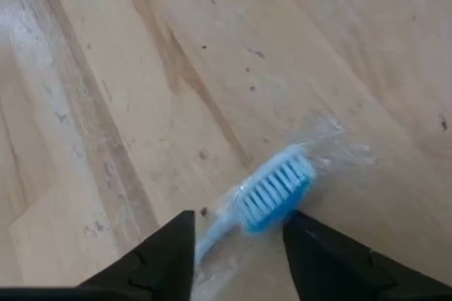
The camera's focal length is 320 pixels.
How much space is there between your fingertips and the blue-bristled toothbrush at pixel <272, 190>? 1.8 cm.
